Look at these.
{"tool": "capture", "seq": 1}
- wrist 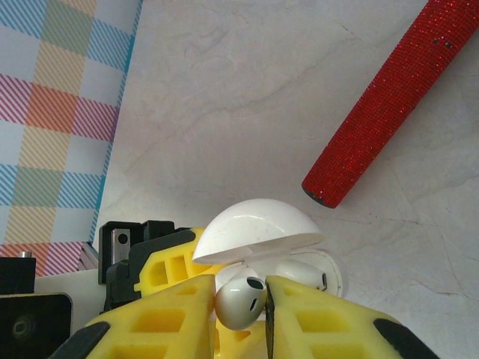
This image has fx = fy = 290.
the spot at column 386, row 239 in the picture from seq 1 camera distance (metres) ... 0.248
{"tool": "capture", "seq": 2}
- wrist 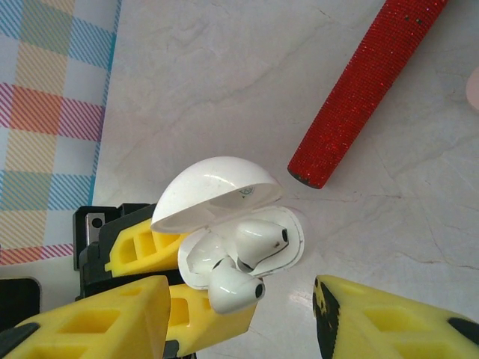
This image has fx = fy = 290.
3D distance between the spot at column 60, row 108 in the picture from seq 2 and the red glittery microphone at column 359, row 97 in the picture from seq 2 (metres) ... 0.648
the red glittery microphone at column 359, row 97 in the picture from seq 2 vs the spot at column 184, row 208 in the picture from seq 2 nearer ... spot at column 184, row 208 in the picture from seq 2
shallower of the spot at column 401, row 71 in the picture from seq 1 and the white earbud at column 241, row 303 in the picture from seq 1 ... white earbud at column 241, row 303 in the picture from seq 1
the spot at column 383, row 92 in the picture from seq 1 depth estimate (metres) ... 0.225
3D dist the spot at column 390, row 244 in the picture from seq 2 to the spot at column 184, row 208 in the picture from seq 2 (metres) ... 0.216
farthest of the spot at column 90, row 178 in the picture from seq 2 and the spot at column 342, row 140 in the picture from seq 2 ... spot at column 90, row 178 in the picture from seq 2
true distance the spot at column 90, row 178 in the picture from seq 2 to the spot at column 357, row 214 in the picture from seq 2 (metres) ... 0.659
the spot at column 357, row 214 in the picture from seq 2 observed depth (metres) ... 0.264
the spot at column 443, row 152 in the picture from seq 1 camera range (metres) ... 0.226
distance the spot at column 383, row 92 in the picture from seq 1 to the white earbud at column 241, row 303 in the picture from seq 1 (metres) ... 0.210
